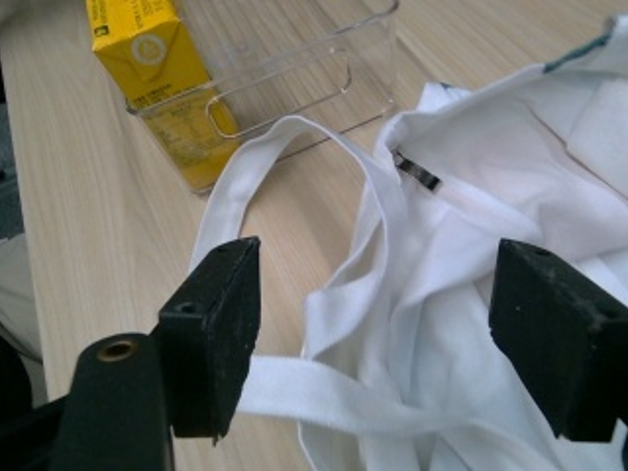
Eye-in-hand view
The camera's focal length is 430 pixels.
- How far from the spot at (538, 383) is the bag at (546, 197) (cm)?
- Around 15.6 cm, point to point.
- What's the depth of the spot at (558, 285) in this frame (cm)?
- Depth: 7.4 cm.
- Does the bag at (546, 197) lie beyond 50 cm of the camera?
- No.
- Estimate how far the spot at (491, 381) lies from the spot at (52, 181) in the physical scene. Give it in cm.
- I'd say 31.5 cm.
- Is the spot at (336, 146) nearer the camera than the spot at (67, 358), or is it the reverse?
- Looks like the spot at (67, 358).
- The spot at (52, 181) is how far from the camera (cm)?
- Looks like 31.6 cm.
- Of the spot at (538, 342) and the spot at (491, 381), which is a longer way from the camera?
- The spot at (491, 381), by depth.
